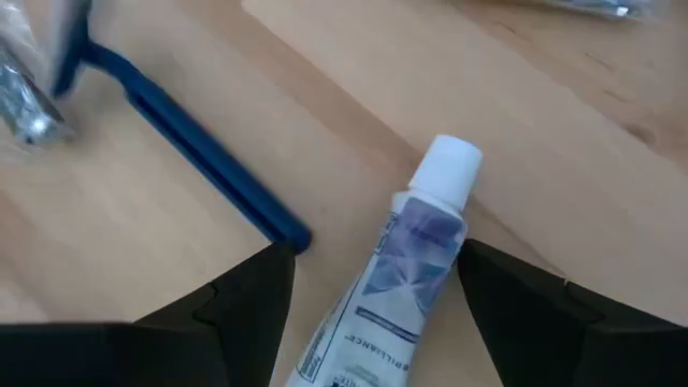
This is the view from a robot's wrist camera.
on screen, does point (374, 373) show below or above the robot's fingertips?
Below.
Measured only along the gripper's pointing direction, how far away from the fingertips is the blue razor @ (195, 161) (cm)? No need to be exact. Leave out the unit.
2
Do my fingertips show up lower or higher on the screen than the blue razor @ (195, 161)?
Lower.
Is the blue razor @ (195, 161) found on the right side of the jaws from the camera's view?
Nope.
